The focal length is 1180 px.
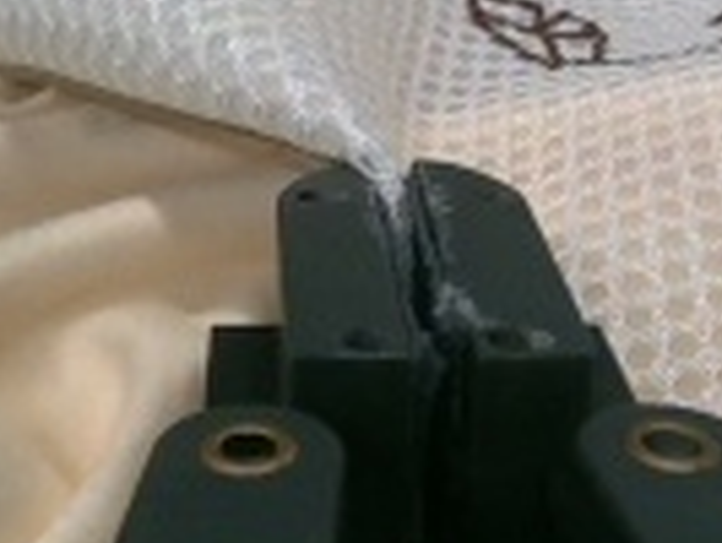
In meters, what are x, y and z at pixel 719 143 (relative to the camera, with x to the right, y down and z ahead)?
(0.042, -0.015, 0.141)

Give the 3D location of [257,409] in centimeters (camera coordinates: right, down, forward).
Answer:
(-0.7, 0.9, 7.8)

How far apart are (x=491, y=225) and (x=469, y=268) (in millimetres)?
11

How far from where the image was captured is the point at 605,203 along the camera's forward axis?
0.136 m

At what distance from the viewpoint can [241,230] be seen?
14.3cm

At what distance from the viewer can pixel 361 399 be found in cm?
8.1

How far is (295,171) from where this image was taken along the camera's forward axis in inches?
5.59

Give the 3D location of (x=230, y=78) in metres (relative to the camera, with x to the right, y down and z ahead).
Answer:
(-0.015, -0.022, 0.134)

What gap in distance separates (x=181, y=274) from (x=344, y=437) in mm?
66

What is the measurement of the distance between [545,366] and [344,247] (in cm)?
2.2

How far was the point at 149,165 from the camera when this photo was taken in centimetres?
14.8

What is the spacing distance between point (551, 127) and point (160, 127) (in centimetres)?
5.0

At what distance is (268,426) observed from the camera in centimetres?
7.6

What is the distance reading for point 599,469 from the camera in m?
0.073

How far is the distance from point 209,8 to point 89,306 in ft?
0.128

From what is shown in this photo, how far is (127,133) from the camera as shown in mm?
150

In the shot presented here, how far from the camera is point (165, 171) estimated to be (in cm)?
14.8

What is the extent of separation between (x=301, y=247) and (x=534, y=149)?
0.059 metres
